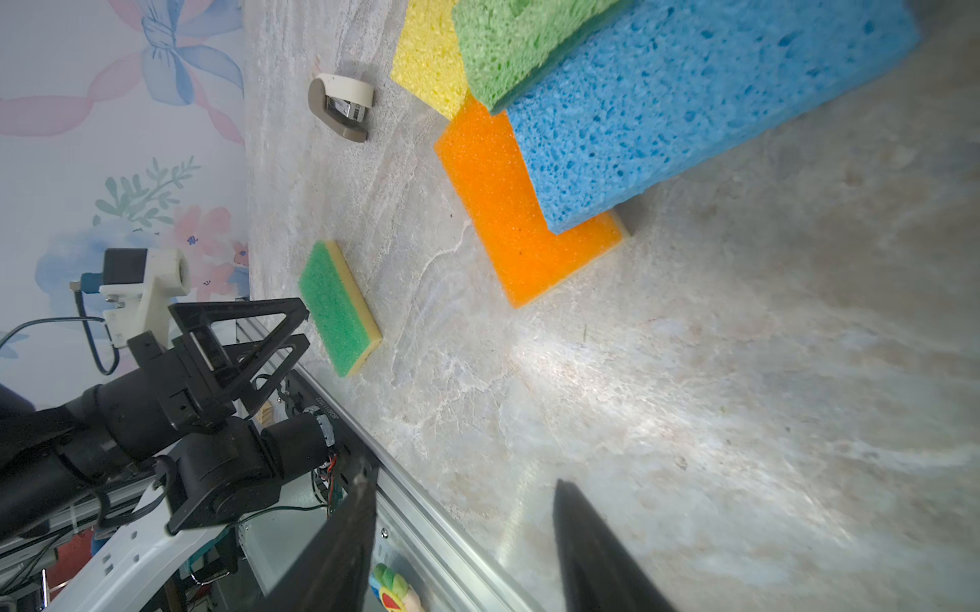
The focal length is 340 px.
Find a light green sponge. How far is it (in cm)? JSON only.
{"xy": [345, 324], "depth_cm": 33.3}
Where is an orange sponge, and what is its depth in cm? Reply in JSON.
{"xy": [536, 258], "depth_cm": 18.8}
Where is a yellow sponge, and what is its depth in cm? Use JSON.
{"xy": [426, 69], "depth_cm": 22.5}
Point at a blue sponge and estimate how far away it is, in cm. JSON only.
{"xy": [689, 75], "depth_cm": 13.0}
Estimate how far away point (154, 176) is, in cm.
45.7
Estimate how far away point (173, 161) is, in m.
0.467
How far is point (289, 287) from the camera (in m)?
0.443
